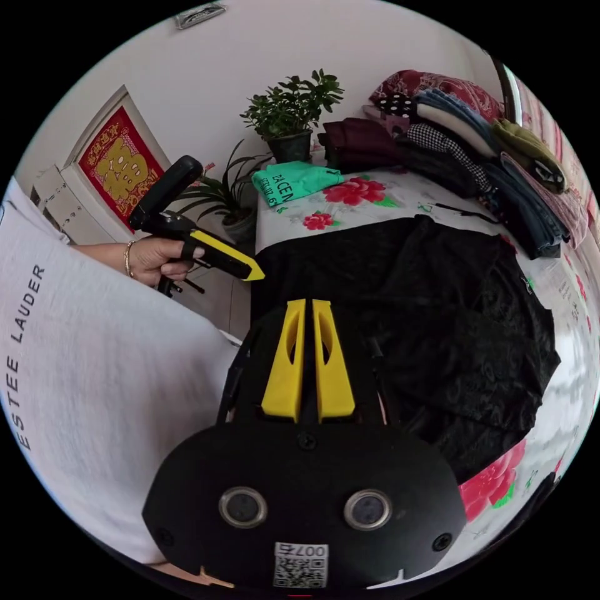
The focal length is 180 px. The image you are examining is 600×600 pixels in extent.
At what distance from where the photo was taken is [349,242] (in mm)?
391

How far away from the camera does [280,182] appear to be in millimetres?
532

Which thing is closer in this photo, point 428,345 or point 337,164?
point 428,345

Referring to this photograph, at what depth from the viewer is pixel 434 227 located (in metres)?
0.343

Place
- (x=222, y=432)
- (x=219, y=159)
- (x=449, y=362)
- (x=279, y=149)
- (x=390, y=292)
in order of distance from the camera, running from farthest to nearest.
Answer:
1. (x=219, y=159)
2. (x=279, y=149)
3. (x=390, y=292)
4. (x=449, y=362)
5. (x=222, y=432)

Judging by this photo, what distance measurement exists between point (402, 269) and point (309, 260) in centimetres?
20.1

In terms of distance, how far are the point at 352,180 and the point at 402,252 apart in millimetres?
430

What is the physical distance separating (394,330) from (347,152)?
64.4 centimetres

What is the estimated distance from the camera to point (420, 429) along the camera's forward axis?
0.189 m

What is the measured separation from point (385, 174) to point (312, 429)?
837 mm

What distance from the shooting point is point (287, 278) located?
364mm

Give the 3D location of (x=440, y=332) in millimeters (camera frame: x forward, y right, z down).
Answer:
(250, 246, 48)

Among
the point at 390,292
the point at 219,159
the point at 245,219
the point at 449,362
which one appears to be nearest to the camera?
the point at 449,362

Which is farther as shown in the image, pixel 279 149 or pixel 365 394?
pixel 279 149

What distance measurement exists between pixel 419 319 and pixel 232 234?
1.385 metres

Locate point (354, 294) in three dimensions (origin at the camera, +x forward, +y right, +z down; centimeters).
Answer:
(32.4, 10.2, -2.1)

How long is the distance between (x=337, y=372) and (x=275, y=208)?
23.78 inches

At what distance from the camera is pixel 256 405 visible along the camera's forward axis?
6.1 cm

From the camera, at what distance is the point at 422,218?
1.174ft

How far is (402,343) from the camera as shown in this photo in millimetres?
261

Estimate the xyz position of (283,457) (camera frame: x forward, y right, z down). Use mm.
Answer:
(40, -5, 44)

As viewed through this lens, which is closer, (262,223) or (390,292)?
(390,292)

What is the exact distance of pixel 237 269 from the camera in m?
0.211
